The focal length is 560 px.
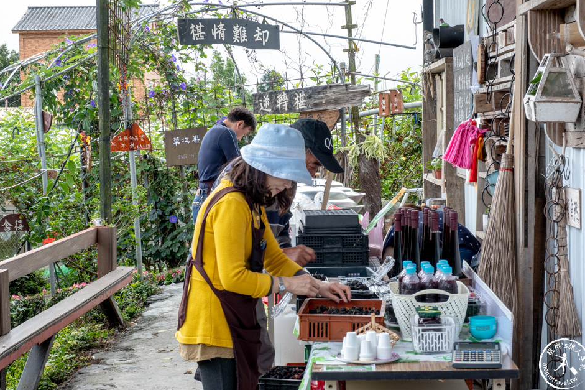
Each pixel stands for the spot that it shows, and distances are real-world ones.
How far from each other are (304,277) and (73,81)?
18.4 feet

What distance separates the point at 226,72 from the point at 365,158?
4.86m

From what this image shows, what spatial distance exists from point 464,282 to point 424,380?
0.54m

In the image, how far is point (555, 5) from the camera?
2.60 metres

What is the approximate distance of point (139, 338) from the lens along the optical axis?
5409 mm

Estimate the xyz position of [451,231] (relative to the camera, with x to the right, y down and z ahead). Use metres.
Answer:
(0.80, 0.18, 2.84)

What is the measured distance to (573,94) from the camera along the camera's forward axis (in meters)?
2.39

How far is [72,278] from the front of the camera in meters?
6.82

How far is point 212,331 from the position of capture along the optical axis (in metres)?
2.14

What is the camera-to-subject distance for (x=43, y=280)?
25.7 ft

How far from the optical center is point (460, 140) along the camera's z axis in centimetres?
399

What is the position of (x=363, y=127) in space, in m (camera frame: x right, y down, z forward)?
(1.38, -1.32, 10.95)

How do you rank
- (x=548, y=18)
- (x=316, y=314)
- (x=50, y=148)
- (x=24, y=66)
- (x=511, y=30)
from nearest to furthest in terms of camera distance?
(x=316, y=314)
(x=548, y=18)
(x=511, y=30)
(x=24, y=66)
(x=50, y=148)

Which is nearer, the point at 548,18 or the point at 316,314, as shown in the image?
the point at 316,314

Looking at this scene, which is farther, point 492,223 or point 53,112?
point 53,112

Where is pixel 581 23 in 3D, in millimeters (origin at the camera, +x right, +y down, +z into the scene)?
(1122, -664, 2181)

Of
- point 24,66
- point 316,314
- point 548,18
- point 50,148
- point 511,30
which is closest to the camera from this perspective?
point 316,314

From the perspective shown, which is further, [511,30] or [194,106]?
[194,106]

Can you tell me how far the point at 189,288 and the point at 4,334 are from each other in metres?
2.03

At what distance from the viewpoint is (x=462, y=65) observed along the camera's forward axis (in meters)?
4.21

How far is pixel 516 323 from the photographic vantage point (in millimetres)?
2925

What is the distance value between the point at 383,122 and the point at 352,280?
7.42 meters

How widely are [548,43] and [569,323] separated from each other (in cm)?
132
